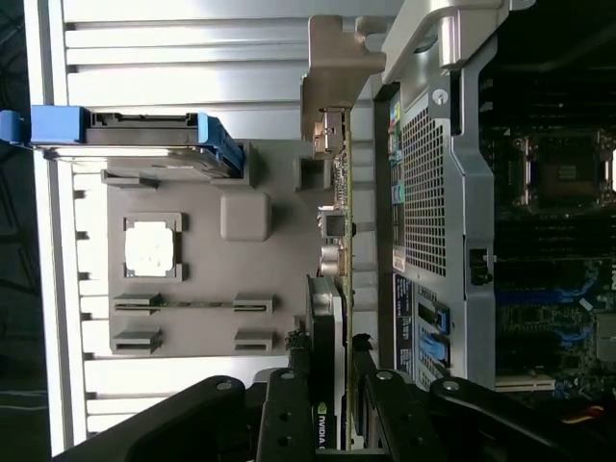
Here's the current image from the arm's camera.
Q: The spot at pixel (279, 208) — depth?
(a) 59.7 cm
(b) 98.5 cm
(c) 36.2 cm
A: (c) 36.2 cm
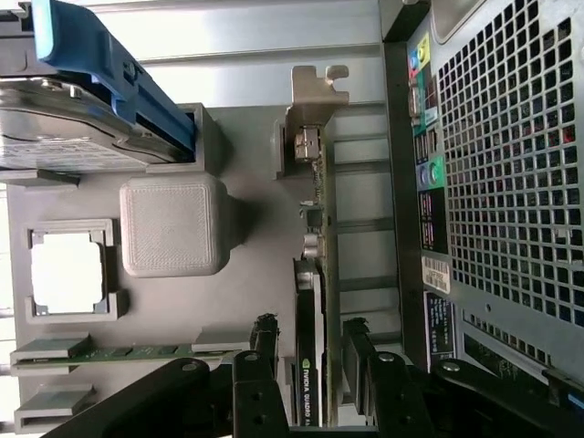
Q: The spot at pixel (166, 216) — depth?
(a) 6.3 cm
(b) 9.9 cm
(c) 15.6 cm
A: (b) 9.9 cm
